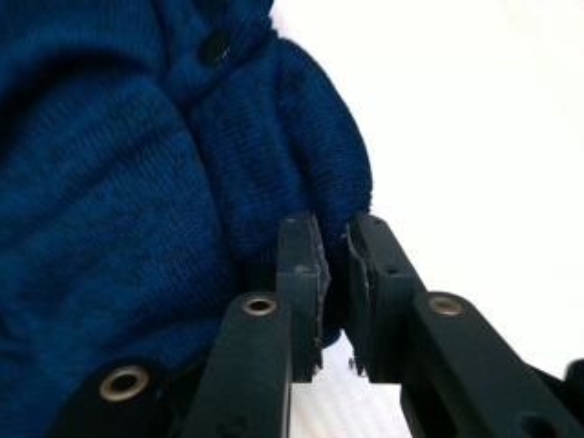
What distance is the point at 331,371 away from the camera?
17.6 cm

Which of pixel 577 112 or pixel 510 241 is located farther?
pixel 577 112

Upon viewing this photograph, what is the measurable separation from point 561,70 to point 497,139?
0.261 ft

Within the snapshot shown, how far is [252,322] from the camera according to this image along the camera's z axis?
67 mm

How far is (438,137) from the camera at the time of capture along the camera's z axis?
0.220 m

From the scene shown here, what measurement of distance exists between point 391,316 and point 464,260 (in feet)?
0.477

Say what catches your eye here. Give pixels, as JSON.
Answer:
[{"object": "knit", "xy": [92, 183]}]

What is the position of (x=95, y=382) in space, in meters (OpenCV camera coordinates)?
(-0.028, 0.023, 0.056)

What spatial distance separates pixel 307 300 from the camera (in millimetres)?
77

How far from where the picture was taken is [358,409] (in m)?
0.174

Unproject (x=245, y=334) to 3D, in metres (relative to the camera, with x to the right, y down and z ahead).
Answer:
(-0.007, 0.019, 0.064)

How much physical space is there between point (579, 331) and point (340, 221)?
0.601 ft

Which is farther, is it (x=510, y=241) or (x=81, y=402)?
(x=510, y=241)

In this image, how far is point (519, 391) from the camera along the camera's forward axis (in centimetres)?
5.1

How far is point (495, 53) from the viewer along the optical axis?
0.246 metres

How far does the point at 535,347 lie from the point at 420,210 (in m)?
0.091

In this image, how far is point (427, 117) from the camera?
0.727 ft

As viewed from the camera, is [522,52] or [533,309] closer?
[533,309]
